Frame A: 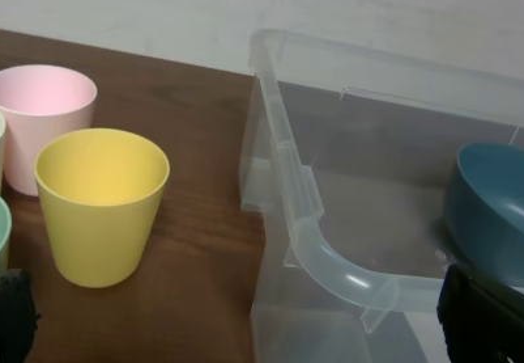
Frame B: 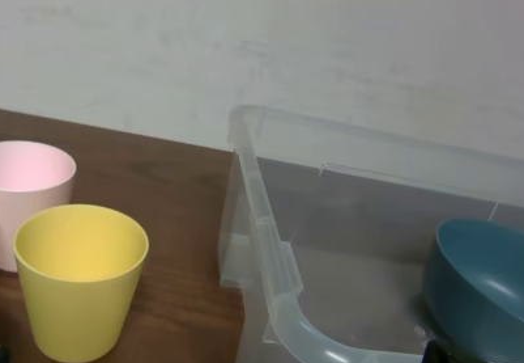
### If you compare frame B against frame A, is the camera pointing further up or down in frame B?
up

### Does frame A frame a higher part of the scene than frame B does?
no

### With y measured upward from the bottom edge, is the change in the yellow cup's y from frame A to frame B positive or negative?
negative

